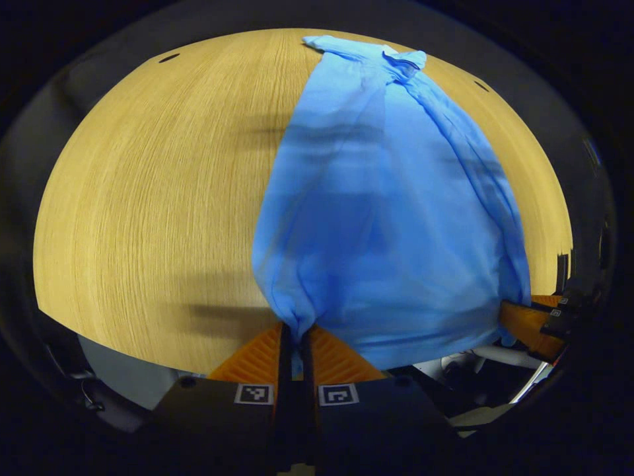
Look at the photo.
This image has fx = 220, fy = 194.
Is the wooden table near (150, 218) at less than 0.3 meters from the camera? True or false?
True

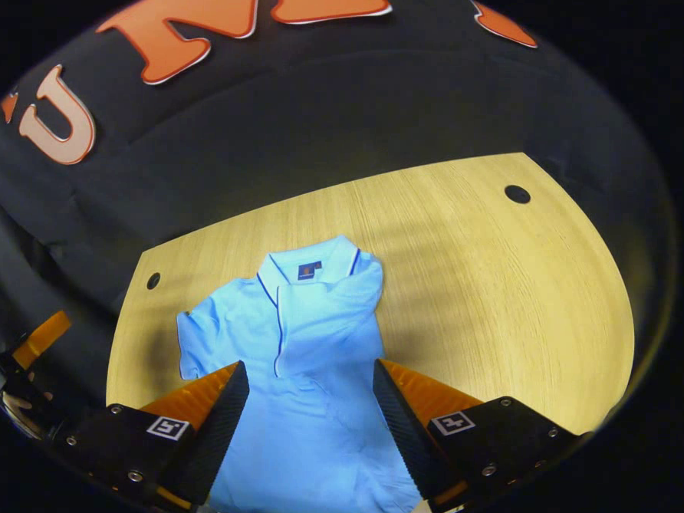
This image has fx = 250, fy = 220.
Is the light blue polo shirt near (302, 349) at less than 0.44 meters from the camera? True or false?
True

